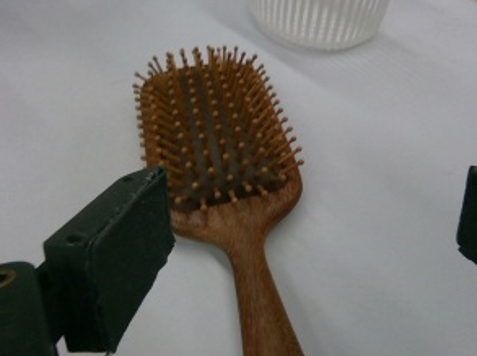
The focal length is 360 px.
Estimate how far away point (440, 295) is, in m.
0.179
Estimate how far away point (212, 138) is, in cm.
20.5
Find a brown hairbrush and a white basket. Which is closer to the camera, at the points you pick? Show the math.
Brown hairbrush: at (212, 132), depth ≈ 20.7 cm
White basket: at (318, 4), depth ≈ 26.0 cm
Comparison: 20.7 < 26.0
Closer: brown hairbrush
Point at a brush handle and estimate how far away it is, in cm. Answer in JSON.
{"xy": [269, 338], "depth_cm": 14.6}
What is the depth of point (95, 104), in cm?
24.3
